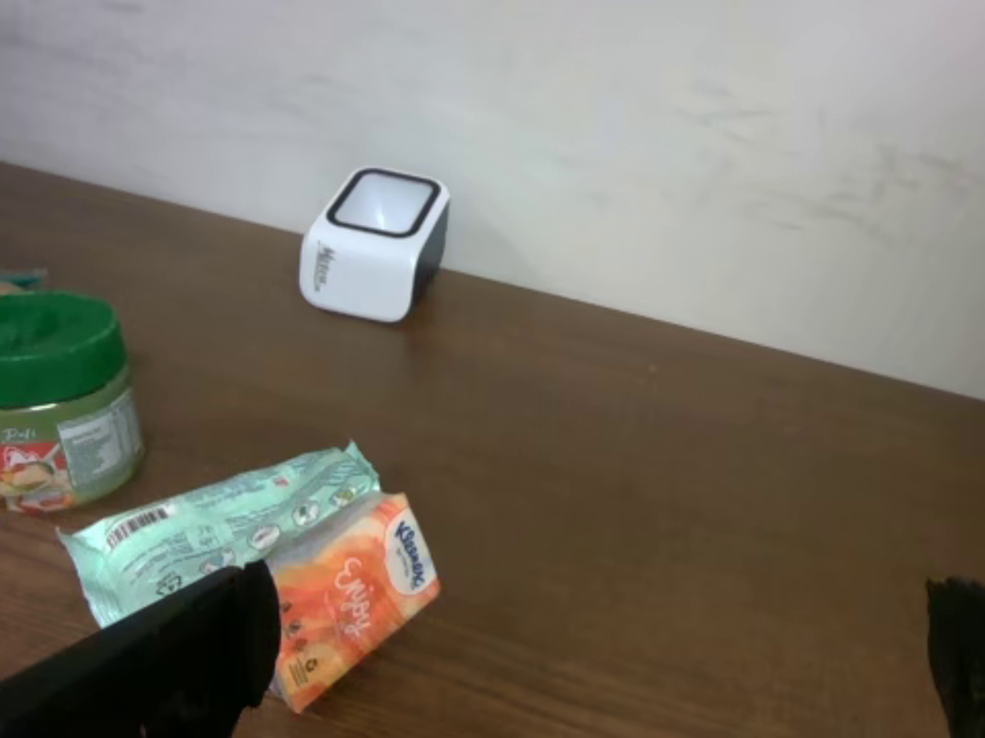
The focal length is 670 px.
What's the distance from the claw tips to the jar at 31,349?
about 29.8 cm
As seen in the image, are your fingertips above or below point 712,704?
above
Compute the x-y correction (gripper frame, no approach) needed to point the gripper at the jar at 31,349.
left by 23.4 cm, down by 3.7 cm
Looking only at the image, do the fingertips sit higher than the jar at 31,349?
no
